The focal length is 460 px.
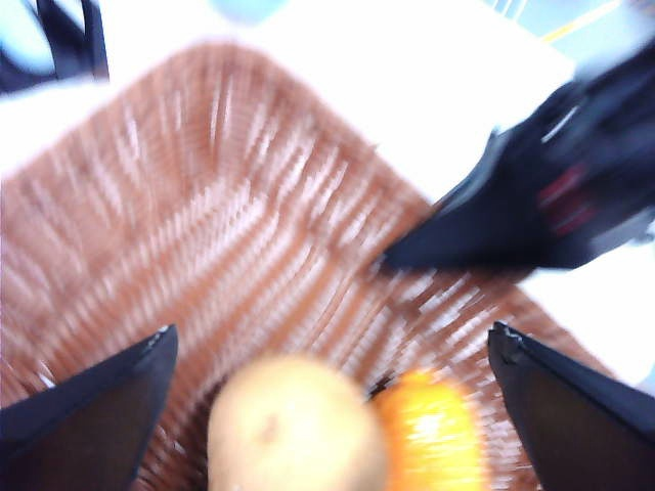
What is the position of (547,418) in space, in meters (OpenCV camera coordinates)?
(0.041, 0.034, 0.091)

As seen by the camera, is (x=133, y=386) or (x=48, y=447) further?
(x=133, y=386)

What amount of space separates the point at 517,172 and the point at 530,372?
0.384ft

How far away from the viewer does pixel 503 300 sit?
9.39 inches

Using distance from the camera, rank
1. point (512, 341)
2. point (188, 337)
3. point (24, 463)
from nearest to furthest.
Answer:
point (24, 463)
point (512, 341)
point (188, 337)

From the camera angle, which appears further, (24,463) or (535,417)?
(535,417)

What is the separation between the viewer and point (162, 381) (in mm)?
104

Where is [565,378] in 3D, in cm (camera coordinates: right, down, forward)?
(4.4, 2.5, 9.0)

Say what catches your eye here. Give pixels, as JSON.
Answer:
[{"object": "potato", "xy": [292, 423]}, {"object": "corn", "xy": [430, 435]}]

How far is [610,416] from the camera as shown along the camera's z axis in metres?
0.08

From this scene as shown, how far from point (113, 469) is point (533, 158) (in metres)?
0.18

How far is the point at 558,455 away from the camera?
88mm

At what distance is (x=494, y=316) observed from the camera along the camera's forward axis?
0.794ft

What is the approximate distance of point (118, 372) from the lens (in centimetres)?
9.1

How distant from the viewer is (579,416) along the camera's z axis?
8.3 cm

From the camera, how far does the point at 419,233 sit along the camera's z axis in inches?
8.44

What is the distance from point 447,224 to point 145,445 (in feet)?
0.50

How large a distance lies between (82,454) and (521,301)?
20.9cm
